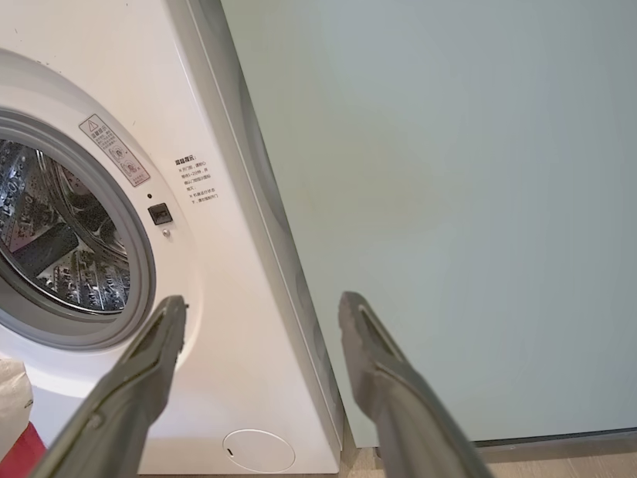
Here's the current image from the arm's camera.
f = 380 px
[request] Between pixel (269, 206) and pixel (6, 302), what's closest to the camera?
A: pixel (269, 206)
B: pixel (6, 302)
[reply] A
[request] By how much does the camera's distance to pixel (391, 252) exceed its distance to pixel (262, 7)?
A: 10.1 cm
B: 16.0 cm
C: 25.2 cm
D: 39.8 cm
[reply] A
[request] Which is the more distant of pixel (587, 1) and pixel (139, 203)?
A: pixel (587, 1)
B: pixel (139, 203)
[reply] B
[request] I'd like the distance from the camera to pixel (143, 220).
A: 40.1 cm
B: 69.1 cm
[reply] A
